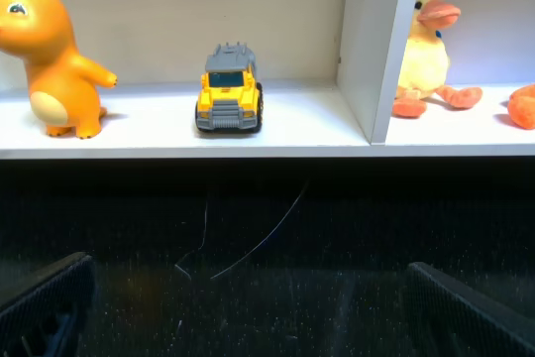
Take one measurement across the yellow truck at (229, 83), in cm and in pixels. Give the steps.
True span ~ 8.2 cm
Opposite edges: (228, 129), (230, 44)
Apparent span = sqrt((230 - 228)**2 + (129 - 44)**2) = 85 px
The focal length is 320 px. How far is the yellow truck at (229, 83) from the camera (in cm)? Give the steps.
Depth = focal length * true span / apparent span = 320 * 8.2 / 85 = 30.9 cm
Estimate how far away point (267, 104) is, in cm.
38.0
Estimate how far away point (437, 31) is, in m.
0.331
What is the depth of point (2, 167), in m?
0.489
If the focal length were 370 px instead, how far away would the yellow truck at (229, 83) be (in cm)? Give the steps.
Depth = focal length * true span / apparent span = 370 * 8.2 / 85 = 35.7 cm
